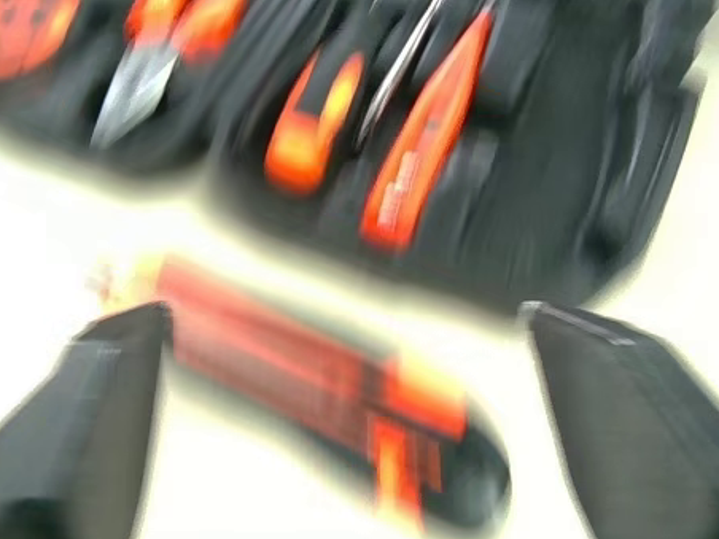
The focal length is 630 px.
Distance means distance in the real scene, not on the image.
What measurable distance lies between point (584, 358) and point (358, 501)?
0.101 metres

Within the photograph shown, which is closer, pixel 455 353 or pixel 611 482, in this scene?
pixel 611 482

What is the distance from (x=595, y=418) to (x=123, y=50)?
21.1 centimetres

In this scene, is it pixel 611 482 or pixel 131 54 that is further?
pixel 131 54

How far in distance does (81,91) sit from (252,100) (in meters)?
0.060

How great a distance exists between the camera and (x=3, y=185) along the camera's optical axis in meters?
0.226

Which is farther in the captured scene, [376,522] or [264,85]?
[264,85]

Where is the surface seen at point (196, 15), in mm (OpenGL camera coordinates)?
(-61, 96, -234)

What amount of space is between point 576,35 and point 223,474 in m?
0.213

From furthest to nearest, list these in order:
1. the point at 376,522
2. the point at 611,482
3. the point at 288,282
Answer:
the point at 288,282, the point at 376,522, the point at 611,482

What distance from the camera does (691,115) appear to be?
0.721 feet

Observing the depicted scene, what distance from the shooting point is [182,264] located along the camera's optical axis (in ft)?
0.685

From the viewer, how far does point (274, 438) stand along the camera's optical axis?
178 millimetres

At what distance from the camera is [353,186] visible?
0.680 feet

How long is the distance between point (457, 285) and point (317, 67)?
0.095m

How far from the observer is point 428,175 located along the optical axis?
0.205m

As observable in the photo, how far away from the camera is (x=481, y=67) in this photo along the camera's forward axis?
0.236m

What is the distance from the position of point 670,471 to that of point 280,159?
162 mm

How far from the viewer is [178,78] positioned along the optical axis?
0.722 ft

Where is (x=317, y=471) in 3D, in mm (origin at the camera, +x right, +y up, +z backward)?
(-12, -56, -173)

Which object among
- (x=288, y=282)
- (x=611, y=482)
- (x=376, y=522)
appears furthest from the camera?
(x=288, y=282)

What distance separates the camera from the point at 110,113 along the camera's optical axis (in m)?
0.210

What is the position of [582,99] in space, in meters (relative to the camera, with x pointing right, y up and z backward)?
(0.082, 0.063, -0.241)
